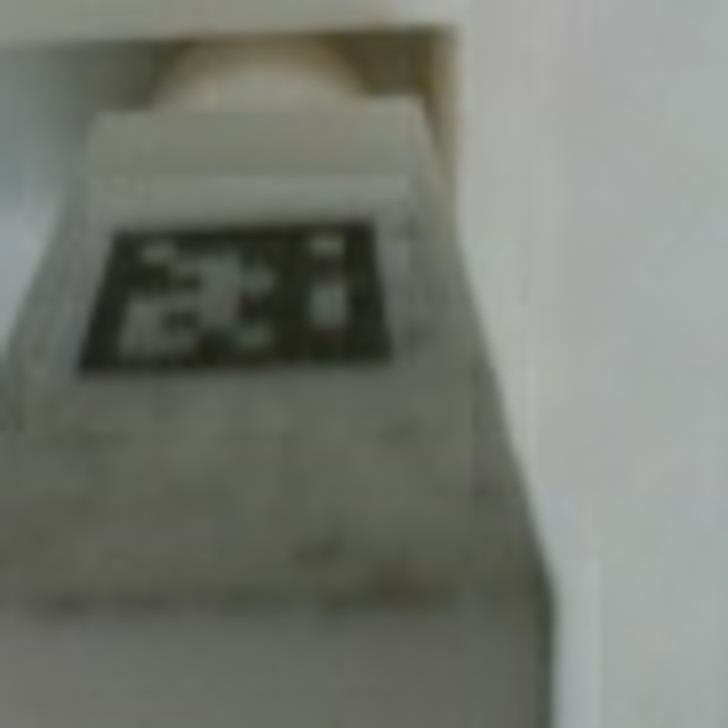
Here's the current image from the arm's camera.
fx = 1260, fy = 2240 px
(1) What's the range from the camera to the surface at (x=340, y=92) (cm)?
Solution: 12.2 centimeters from the camera.
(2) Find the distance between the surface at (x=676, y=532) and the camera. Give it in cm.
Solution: About 12.6 centimeters from the camera.
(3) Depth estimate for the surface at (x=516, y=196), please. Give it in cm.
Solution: 11.9 centimeters.
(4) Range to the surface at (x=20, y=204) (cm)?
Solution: The depth is 14.1 centimeters.
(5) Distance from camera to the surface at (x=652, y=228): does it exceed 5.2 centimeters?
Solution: Yes
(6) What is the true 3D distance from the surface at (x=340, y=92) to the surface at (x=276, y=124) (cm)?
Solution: Roughly 0.8 centimeters.
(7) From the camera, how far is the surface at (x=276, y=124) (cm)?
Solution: 11.7 centimeters, roughly.
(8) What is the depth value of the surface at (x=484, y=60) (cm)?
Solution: About 11.6 centimeters from the camera.
